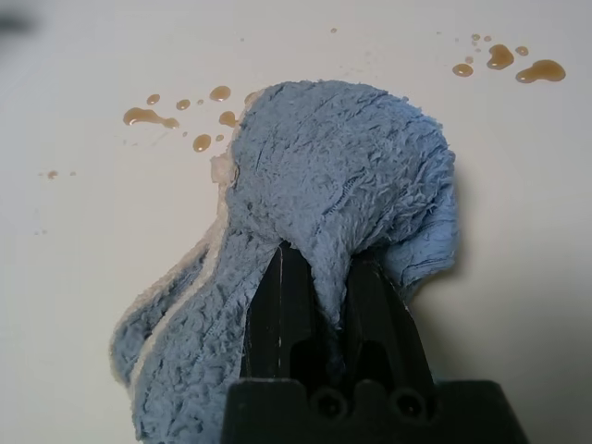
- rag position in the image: column 324, row 204
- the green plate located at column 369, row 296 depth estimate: Not in the image.
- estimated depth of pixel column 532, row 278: 13.1 cm.
